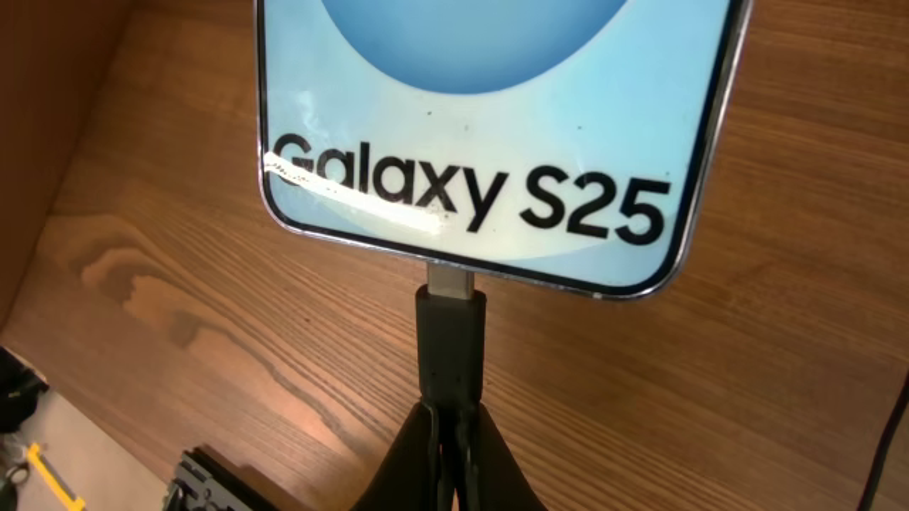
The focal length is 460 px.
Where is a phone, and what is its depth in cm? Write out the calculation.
Position in the image: (490, 129)
Opposite edges: (260, 149), (713, 149)
Size in the image = 713 - 260 = 453 px
Physical size ≈ 7.0 cm
Distance = focal length * physical size / size in the image = 460 * 7.0 / 453 = 7.1 cm
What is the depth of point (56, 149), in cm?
63.0
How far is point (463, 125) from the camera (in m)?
0.067
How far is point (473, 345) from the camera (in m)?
0.087
